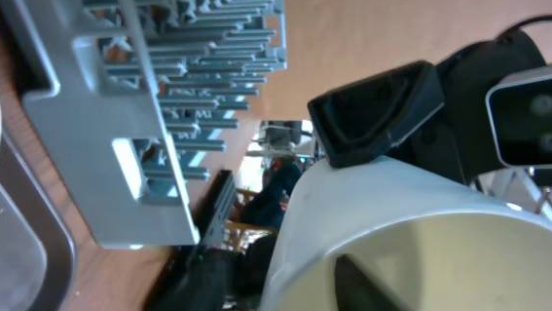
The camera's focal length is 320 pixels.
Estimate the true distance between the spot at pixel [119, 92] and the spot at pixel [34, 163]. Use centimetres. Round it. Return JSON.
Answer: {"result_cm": 9}
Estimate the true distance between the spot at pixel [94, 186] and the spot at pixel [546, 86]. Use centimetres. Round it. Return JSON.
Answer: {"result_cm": 30}
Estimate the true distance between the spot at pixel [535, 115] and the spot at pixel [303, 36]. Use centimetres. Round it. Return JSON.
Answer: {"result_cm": 69}
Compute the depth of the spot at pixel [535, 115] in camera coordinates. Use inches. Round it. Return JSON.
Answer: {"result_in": 6}
